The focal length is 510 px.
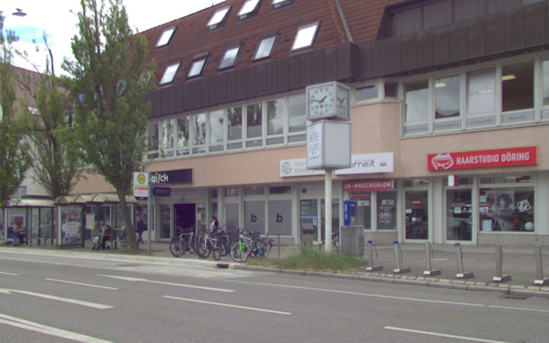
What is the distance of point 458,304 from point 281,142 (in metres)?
16.0

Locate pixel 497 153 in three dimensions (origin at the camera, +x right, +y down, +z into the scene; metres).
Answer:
(8.02, -0.60, 19.63)

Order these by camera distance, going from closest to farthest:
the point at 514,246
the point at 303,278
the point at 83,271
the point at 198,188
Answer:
1. the point at 303,278
2. the point at 83,271
3. the point at 514,246
4. the point at 198,188

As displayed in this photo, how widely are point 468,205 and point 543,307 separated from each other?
497 inches

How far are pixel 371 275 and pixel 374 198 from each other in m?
9.57

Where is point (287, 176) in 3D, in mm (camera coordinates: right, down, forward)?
(567, 215, 23574)

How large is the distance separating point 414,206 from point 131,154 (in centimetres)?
1350

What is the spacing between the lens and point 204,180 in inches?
1058

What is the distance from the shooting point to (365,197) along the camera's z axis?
74.9 ft

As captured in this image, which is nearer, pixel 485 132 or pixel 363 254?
pixel 363 254

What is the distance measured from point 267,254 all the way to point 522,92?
14889mm

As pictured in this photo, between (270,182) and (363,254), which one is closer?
(363,254)

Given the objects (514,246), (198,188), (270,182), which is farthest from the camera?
(198,188)

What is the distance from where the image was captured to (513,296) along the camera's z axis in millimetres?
10688

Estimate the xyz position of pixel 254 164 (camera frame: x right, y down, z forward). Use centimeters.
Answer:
(-99, -34, 2486)

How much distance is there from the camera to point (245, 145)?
2562cm

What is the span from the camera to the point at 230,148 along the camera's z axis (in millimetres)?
26226

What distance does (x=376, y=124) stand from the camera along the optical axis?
865 inches

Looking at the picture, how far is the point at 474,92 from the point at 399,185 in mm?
4562

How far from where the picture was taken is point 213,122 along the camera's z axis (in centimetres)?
2752

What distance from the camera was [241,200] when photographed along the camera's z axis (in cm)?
2669

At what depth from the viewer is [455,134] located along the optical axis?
68.1 ft

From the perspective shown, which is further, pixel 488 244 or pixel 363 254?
pixel 488 244
